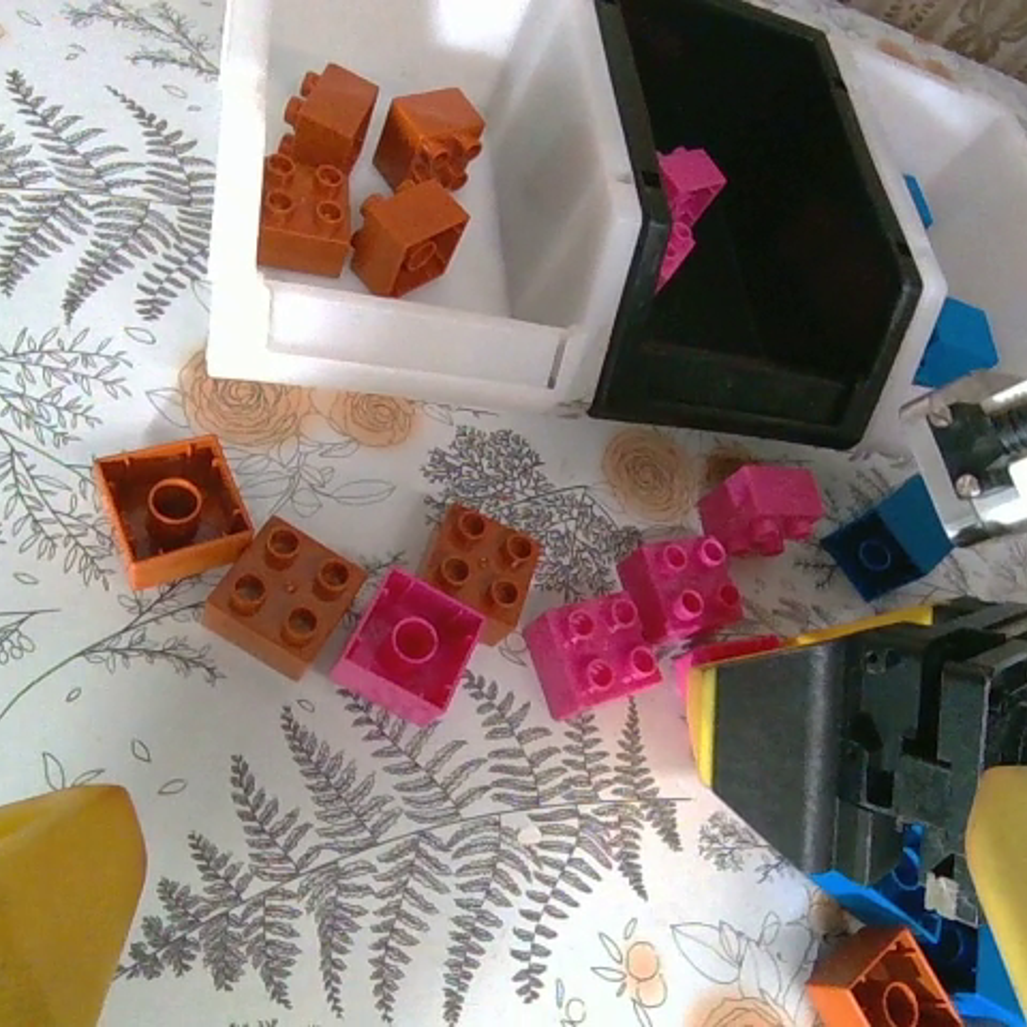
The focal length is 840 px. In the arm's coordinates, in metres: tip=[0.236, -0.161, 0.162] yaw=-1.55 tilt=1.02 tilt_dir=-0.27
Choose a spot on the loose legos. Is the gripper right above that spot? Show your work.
Loose legos: at (407, 645)
Spot straight below the gripper: (307, 907)
Gap right in the image: about 0.015 m
Gap up in the image: about 0.065 m
Image right, in the arm's axes = (cos(yaw), sin(yaw)) = (cos(-1.55), sin(-1.55)) = (0.021, -1.000)
Image up, in the arm's axes = (-sin(yaw), cos(yaw)) = (1.000, 0.021)
Move = gap right * image right + gap up * image up = 0.015 * (0.021, -1.000) + 0.065 * (1.000, 0.021) = (0.065, -0.014) m
Target = tip + move = (0.236, -0.161) + (0.065, -0.014) = (0.301, -0.175) m
Length of the move = sqrt(0.065^2 + (-0.014)^2) = 0.066 m
Lined up (within 0.02 m)? 0.066 >= 0.02, so no
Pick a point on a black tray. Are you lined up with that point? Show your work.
Black tray: at (767, 322)
Spot straight below the gripper: (307, 907)
Gap right in the image: about 0.168 m
Gap up in the image: about 0.237 m
Image right, in the arm's axes = (cos(yaw), sin(yaw)) = (cos(-1.55), sin(-1.55)) = (0.021, -1.000)
Image up, in the arm's axes = (-sin(yaw), cos(yaw)) = (1.000, 0.021)
Move = gap right * image right + gap up * image up = 0.168 * (0.021, -1.000) + 0.237 * (1.000, 0.021) = (0.241, -0.163) m
Target = tip + move = (0.236, -0.161) + (0.241, -0.163) = (0.477, -0.324) m
Length of the move = sqrt(0.241^2 + (-0.163)^2) = 0.291 m
Lined up (within 0.02 m)? 0.291 >= 0.02, so no
